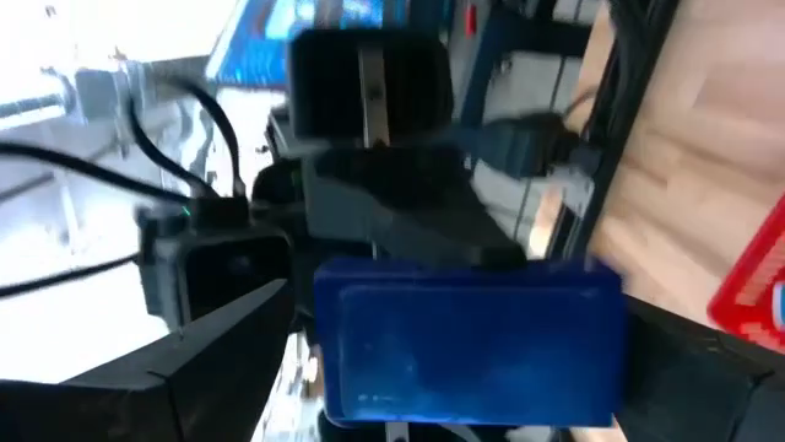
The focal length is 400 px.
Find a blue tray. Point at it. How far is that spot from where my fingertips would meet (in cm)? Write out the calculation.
Where the fingertips would meet: pixel (432, 294), depth ≈ 11.0 cm
Blue tray: pixel (459, 345), depth ≈ 7.6 cm
Forward = object depth - fingertip depth = 7.6 - 11.0 = -3.4 cm
Right of the fingertips ≈ 0.2 cm
Down from the fingertips ≈ 0.4 cm
Distance = √(forward² + right² + down²) = √((-3.4)² + 0.2² + 0.4²) = 3.4 cm
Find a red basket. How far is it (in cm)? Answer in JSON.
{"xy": [745, 307], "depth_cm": 28.4}
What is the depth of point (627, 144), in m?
0.500
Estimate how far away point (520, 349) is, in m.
0.075
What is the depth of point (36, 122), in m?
1.987
